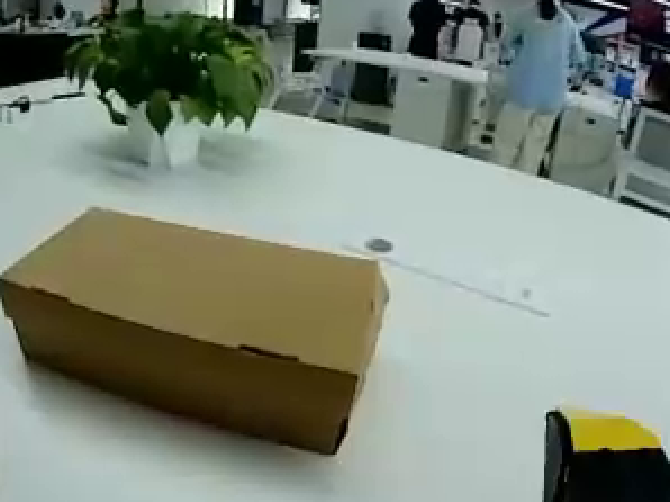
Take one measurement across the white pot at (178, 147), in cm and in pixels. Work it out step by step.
Actual span: about 13.3 cm
Opposite edges: (129, 135), (198, 135)
Span in the image = 198 - 129 = 69 px
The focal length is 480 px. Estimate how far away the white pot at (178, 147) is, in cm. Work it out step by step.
Depth = focal length * actual span / span in the image = 480 * 13.3 / 69 = 92.5 cm
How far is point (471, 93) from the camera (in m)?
3.234
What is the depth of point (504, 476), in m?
0.294
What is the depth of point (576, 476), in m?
0.069
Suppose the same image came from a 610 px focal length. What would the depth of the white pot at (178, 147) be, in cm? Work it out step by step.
Depth = focal length * actual span / span in the image = 610 * 13.3 / 69 = 117.6 cm
